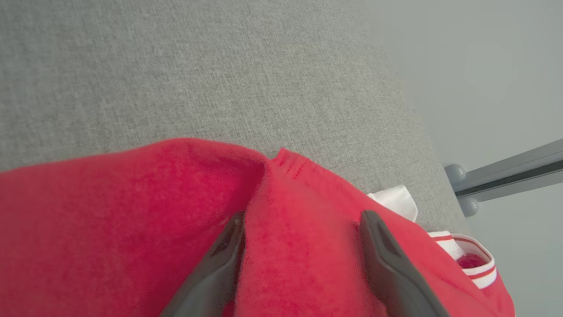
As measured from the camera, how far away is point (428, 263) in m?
0.130

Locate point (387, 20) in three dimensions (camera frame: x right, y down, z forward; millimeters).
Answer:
(237, -306, 631)

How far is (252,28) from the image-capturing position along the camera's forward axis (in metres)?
0.192

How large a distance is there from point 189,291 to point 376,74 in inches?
9.81

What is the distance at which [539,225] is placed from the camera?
43.3 cm

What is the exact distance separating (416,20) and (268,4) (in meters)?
0.494

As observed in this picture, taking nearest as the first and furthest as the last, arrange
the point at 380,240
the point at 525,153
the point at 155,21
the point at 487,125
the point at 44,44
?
the point at 380,240 → the point at 44,44 → the point at 155,21 → the point at 525,153 → the point at 487,125

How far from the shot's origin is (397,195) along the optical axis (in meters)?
0.175

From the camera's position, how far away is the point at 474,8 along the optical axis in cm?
48.4

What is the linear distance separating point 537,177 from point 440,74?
26.0cm

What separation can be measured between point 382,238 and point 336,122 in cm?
12.3

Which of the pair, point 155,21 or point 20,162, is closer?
point 20,162

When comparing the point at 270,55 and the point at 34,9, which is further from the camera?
the point at 270,55

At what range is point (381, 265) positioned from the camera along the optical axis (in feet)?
0.246

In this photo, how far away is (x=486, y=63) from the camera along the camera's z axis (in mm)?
480

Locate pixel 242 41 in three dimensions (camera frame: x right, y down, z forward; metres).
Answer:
(-0.024, -0.073, 0.183)

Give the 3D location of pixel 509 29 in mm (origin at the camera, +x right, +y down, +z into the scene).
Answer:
(377, -215, 445)

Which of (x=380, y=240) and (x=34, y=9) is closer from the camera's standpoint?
(x=380, y=240)

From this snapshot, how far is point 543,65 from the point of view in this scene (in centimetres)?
41.1

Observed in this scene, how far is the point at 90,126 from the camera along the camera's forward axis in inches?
4.80

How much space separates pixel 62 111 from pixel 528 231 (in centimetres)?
64.9

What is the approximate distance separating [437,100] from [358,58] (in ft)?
1.325

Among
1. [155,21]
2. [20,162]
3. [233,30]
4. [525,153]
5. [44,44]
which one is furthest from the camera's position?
[525,153]
